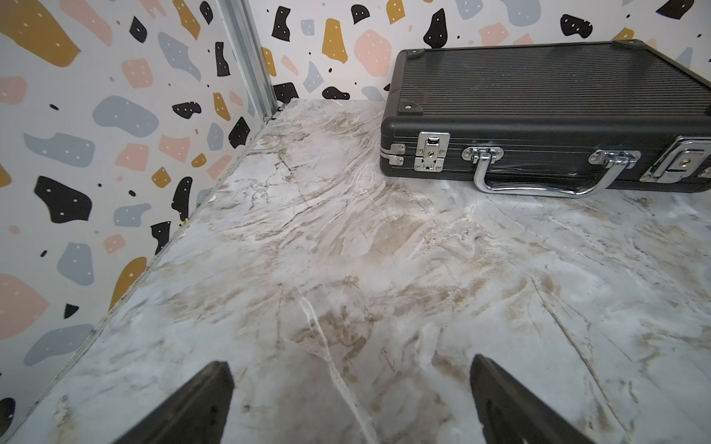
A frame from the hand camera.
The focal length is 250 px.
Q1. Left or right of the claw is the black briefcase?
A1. Right

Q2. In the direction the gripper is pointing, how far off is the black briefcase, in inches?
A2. ~6.5 inches

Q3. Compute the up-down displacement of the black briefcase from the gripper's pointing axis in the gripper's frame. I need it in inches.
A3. 2.8 inches up

